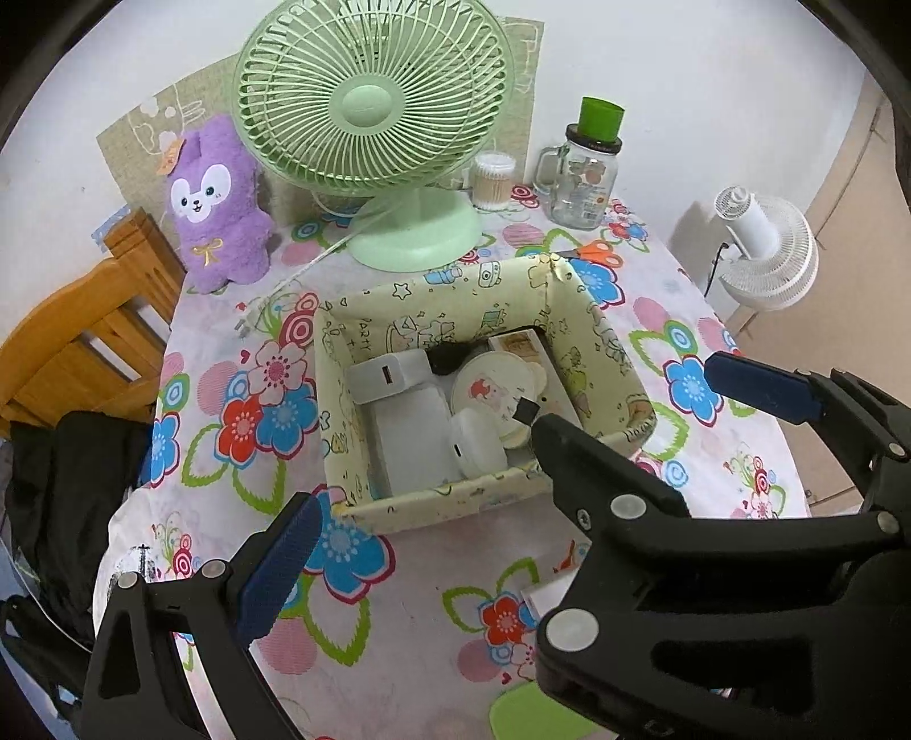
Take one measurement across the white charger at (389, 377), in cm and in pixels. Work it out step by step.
Actual size ≈ 2.9 cm
Edges: (382, 355), (395, 395)
Size in the image = sqrt((395 - 382)^2 + (395 - 355)^2) = 42 px
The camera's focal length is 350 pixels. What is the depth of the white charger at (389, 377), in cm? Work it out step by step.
Distance from the camera = focal length * actual size / size in the image = 350 * 2.9 / 42 = 24.2 cm
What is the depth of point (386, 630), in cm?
21.8
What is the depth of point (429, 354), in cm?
29.8
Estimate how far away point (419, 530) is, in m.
0.26
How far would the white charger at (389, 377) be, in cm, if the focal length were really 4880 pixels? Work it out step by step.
Distance from the camera = focal length * actual size / size in the image = 4880 * 2.9 / 42 = 337.0 cm
